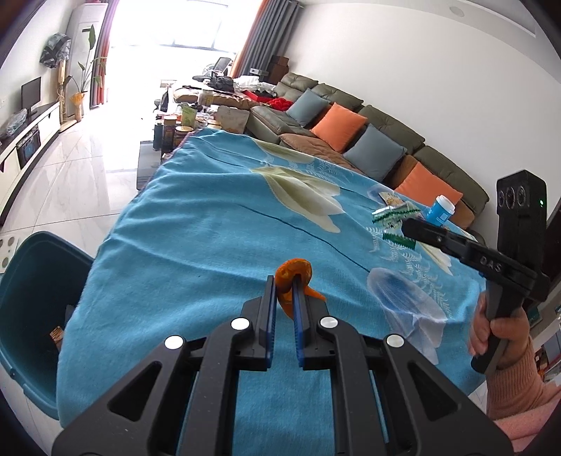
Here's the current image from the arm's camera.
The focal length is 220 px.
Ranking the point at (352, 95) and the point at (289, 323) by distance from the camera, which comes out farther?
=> the point at (352, 95)
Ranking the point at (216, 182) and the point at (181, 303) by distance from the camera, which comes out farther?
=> the point at (216, 182)
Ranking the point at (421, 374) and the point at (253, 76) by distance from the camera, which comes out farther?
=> the point at (253, 76)
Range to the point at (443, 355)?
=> 6.6 in
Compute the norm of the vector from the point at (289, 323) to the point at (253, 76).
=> 123.1 in
